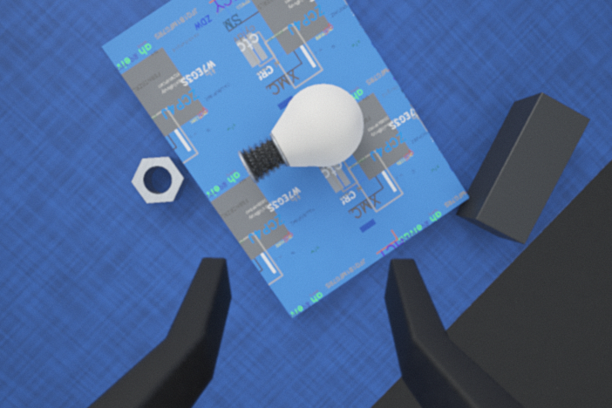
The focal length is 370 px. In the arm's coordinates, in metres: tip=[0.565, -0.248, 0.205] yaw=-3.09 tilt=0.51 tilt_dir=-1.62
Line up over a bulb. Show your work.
Bulb: pixel (309, 132)
Going straight down, the gripper lands at: (297, 222)
Gap right in the picture ≈ 0.006 m
Gap up in the picture ≈ 0.061 m
Picture right, in the arm's axes = (cos(yaw), sin(yaw)) = (cos(-3.09), sin(-3.09)) = (-0.999, -0.052)
Picture up, in the arm's axes = (-sin(yaw), cos(yaw)) = (0.052, -0.999)
Move = gap right × picture right + gap up × picture up = 0.006 × (-0.999, -0.052) + 0.061 × (0.052, -0.999) = (-0.003, -0.061) m
Goal = tip + move = (0.565, -0.248) + (-0.003, -0.061) = (0.562, -0.309) m
Length of the move = √((-0.003)² + (-0.061)²) = 0.061 m
Lined up before moving (within 0.02 m)? 0.061 ≥ 0.02, so no
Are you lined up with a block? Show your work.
Block: pixel (523, 166)
Going straight down, the gripper lands at: (297, 222)
Gap right in the picture ≈ 0.162 m
Gap up in the picture ≈ 0.043 m
Picture right, in the arm's axes = (cos(yaw), sin(yaw)) = (cos(-3.09), sin(-3.09)) = (-0.999, -0.052)
Picture up, in the arm's axes = (-sin(yaw), cos(yaw)) = (0.052, -0.999)
Move = gap right × picture right + gap up × picture up = 0.162 × (-0.999, -0.052) + 0.043 × (0.052, -0.999) = (-0.160, -0.051) m
Goal = tip + move = (0.565, -0.248) + (-0.160, -0.051) = (0.405, -0.299) m
Length of the move = √((-0.160)² + (-0.051)²) = 0.168 m
Lined up (within 0.02 m)? 0.168 ≥ 0.02, so no
